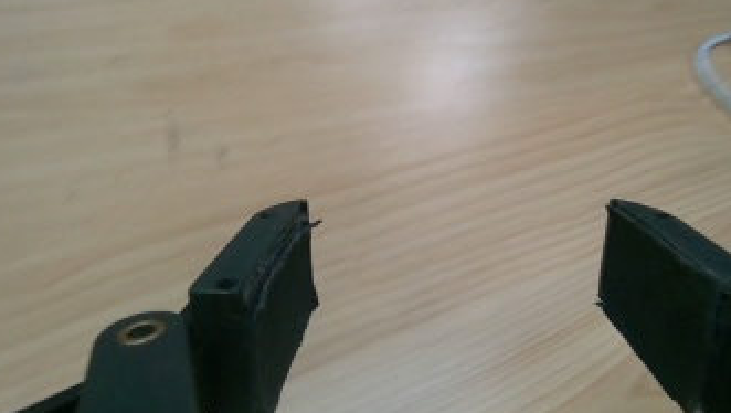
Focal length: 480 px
Operator: Is the surface at 645,312 or the surface at 555,96 the nearer one?
Robot: The surface at 645,312 is in front.
Operator: From the camera, how far is the surface at 648,299? [inches]
Robot: About 3.2 in.
Operator: Tell me the distance from the camera to the surface at 548,323. [inches]
Robot: Maybe 7.1 in.
Operator: What's the z-distance of the surface at 683,177 from the camera? [inches]
Robot: About 9.3 in from the camera.
Operator: So is the surface at 153,356 further from the camera than 4 in, would you say? Answer yes or no.
Robot: no
Operator: the depth at the surface at 219,396? [inches]
Robot: The camera is 2.9 in from the surface at 219,396.
